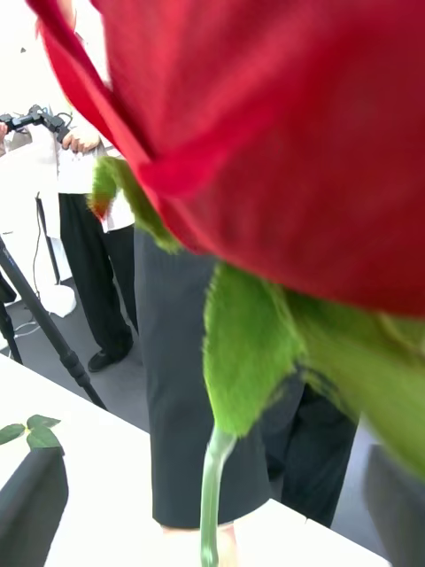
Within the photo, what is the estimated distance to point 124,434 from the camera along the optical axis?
573mm

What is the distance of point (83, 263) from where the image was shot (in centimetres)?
159.5

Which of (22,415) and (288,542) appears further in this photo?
(22,415)

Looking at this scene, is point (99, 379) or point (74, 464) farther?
point (99, 379)

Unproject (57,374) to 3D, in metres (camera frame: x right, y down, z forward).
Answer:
(-0.760, 0.451, 1.745)

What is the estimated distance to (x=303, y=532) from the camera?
0.433 meters

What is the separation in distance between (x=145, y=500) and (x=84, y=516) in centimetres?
8.1

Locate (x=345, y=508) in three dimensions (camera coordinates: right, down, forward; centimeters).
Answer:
(46.5, 75.7, 116.2)

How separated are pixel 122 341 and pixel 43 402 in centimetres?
122.9

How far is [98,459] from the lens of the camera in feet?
1.749

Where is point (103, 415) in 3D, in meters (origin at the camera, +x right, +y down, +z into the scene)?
(-0.184, 0.230, 0.608)

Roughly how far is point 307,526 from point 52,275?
2502mm

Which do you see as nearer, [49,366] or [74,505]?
[74,505]

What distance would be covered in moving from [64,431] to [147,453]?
0.154 meters

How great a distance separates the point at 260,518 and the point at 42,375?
5.198 feet

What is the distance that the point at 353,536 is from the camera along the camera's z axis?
1086mm

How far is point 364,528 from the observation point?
1.104 m

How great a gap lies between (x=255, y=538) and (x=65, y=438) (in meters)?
0.331

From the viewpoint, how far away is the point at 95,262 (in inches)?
63.23

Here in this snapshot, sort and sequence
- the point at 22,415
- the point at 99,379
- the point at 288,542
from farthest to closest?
the point at 99,379 > the point at 22,415 > the point at 288,542

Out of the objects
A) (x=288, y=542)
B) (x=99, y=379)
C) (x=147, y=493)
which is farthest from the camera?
(x=99, y=379)

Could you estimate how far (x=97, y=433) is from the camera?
1.891 feet

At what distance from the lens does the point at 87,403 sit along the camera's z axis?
0.634 m
